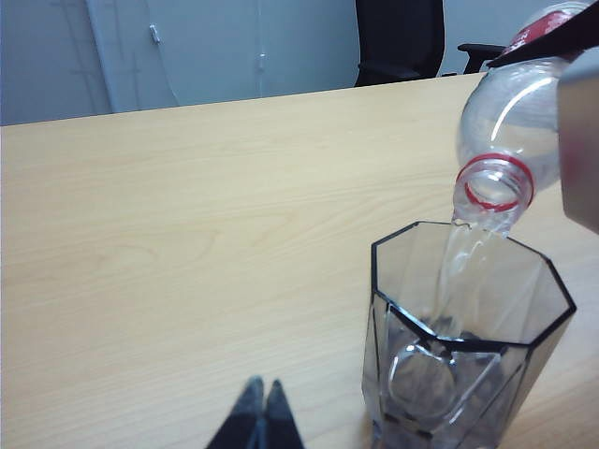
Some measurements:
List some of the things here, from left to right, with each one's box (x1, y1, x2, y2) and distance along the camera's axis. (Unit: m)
black office chair: [356, 0, 503, 87]; 1.577 m
clear octagonal cup: [362, 222, 576, 449]; 0.146 m

